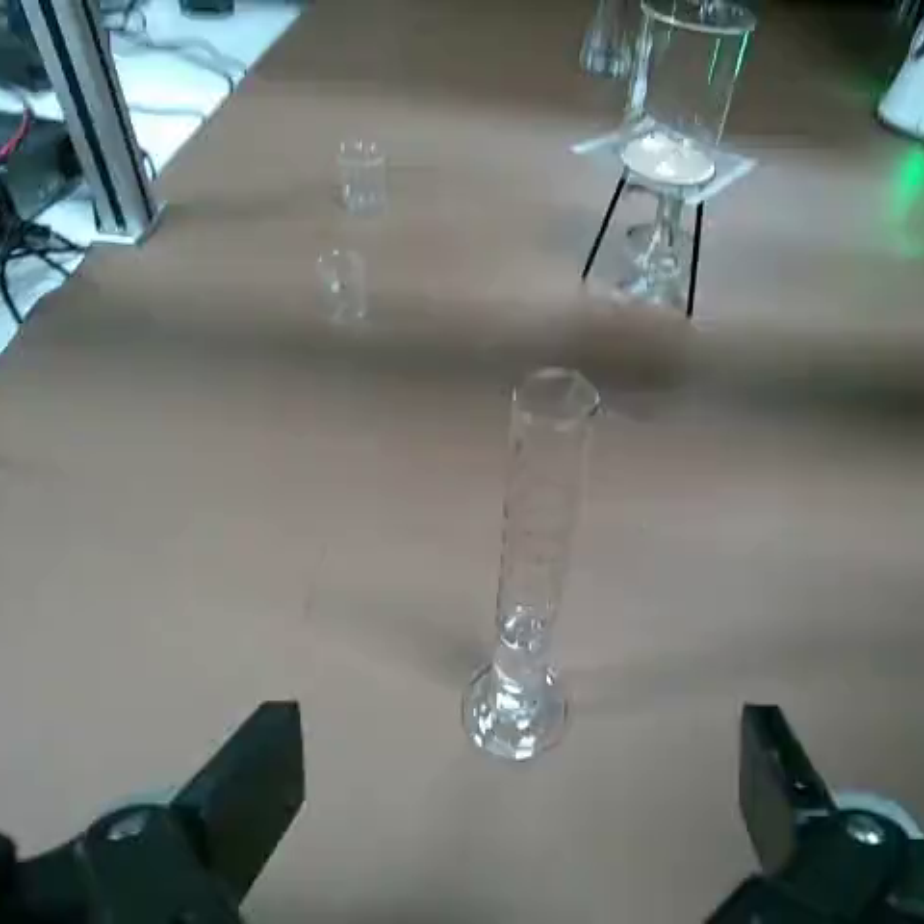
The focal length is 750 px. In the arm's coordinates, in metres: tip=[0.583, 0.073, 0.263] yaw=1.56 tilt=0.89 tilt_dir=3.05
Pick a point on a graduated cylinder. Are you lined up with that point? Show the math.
Graduated cylinder: at (532, 559)
Where the gripper would land if it went straight down: below the picture
Error right in the picture: about 0.003 m
Error up in the picture: about 0.126 m
Picture right, in the arm's axes = (cos(yaw), sin(yaw)) = (cos(1.56), sin(1.56)) = (0.011, 1.000)
Picture up, in the arm's axes = (-sin(yaw), cos(yaw)) = (-1.000, 0.011)
Move = error right * picture right + error up * picture up = 0.003 * (0.011, 1.000) + 0.126 * (-1.000, 0.011) = (-0.126, 0.004) m
Target = tip + move = (0.583, 0.073) + (-0.126, 0.004) = (0.457, 0.077) m
Distance to move = sqrt((-0.126)^2 + 0.004^2) = 0.126 m
Lined up (within 0.02 m)? 0.126 >= 0.02, so no
